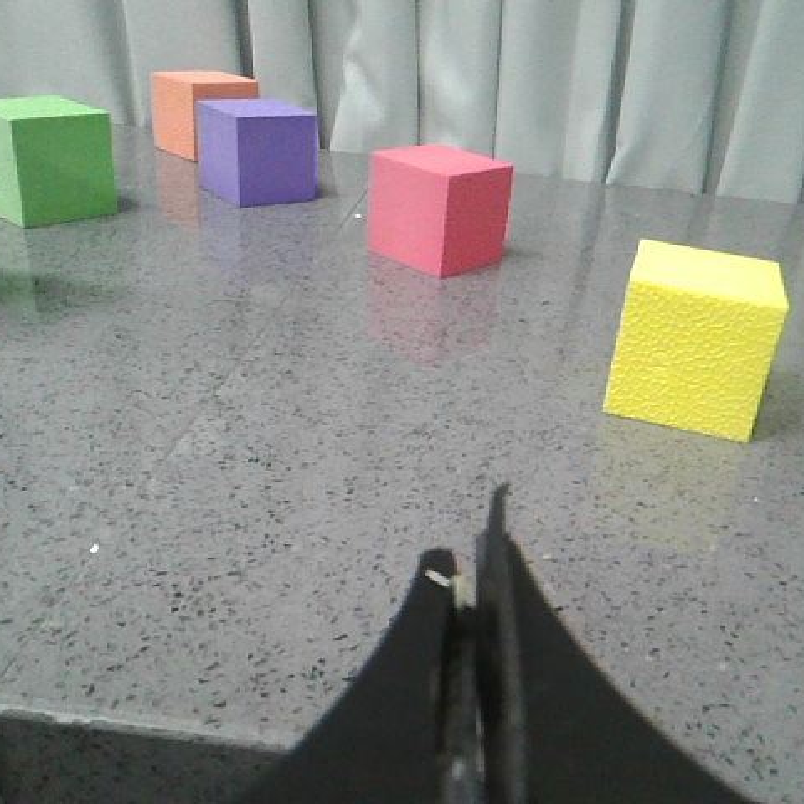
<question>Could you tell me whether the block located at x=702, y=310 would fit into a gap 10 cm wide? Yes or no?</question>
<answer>Yes</answer>
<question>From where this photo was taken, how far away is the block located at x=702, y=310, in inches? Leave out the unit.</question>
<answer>12.5</answer>
